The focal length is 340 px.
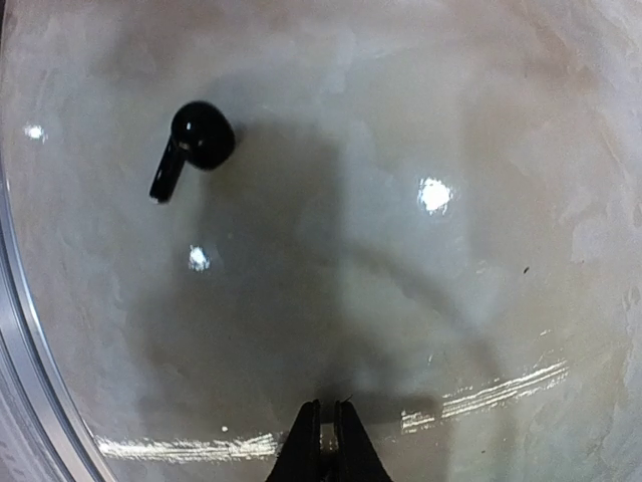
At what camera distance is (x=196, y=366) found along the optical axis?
0.098 metres

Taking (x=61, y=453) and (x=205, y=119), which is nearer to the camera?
(x=205, y=119)

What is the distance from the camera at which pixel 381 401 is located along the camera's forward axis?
93 millimetres

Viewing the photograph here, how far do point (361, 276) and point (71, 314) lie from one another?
10.6 centimetres

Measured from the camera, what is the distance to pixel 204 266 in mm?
94

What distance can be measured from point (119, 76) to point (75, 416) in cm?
13.9

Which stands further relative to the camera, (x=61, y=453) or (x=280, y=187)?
(x=61, y=453)

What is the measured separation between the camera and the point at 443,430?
92 mm

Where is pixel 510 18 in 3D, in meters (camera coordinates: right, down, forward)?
(0.056, -0.066, 0.076)

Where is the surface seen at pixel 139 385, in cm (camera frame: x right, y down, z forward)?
(-6.5, 5.1, 10.2)

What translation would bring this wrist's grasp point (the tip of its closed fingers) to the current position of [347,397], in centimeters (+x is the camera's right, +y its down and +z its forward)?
(0.6, -0.6, 0.1)

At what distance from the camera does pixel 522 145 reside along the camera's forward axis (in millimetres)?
81

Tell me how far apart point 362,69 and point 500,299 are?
0.073 metres

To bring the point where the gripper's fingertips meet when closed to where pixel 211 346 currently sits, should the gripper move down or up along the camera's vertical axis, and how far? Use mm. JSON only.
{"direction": "up", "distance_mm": 20}

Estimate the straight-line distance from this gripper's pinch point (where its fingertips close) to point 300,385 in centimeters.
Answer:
1.3

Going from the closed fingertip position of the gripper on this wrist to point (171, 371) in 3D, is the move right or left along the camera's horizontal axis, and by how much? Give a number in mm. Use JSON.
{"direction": "left", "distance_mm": 51}

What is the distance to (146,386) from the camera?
101 millimetres

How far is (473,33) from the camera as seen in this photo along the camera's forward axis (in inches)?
3.09

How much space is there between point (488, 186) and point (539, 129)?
0.080 feet

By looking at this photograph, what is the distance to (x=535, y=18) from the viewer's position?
75mm

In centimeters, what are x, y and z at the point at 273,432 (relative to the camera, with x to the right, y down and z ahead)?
(-1.6, 6.2, 9.8)

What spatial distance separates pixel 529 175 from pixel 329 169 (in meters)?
0.056

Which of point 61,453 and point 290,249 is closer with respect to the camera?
point 290,249

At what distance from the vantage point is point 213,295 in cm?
9.4
